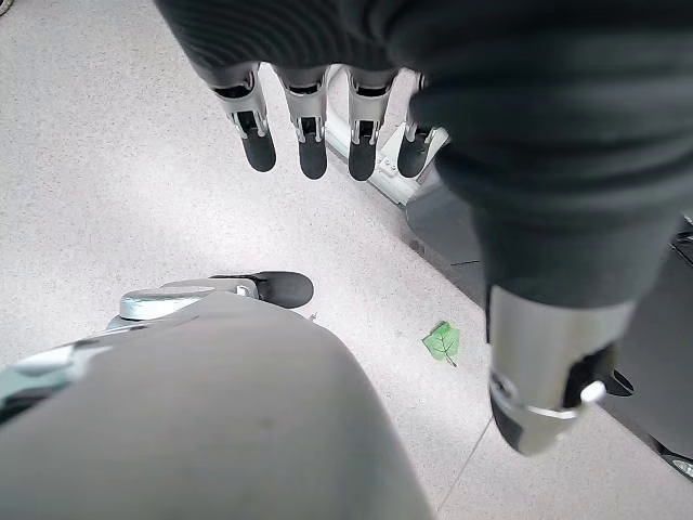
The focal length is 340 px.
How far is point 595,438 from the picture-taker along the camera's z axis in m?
0.735

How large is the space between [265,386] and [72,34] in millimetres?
724

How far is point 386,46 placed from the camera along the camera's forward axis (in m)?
0.065

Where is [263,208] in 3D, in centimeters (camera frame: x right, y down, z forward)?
(-16.0, -12.5, 60.6)

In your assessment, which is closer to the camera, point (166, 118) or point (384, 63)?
point (384, 63)

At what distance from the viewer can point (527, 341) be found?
0.255 feet

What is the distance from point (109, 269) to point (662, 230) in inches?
26.29

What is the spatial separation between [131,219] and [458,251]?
53.8 centimetres

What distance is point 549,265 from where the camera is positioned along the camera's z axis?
64 mm

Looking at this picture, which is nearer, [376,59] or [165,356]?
[376,59]

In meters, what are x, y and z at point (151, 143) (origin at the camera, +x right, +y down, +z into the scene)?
(-0.338, -0.226, 0.572)

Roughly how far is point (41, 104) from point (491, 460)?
3.283 feet

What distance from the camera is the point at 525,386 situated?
0.085m

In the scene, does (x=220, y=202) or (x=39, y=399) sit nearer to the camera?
(x=39, y=399)

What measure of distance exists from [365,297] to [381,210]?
0.169 meters

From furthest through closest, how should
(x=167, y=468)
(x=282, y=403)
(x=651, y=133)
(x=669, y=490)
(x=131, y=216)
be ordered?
(x=669, y=490), (x=131, y=216), (x=282, y=403), (x=167, y=468), (x=651, y=133)

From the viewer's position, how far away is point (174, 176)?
0.578 meters

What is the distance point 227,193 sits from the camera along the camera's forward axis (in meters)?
0.594

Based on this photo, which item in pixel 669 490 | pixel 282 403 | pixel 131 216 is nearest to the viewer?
pixel 282 403

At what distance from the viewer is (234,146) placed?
0.600 m

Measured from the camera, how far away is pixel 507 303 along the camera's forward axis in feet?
0.248

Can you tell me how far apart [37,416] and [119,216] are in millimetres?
535

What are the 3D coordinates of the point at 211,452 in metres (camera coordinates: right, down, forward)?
(-0.050, 0.061, 0.120)
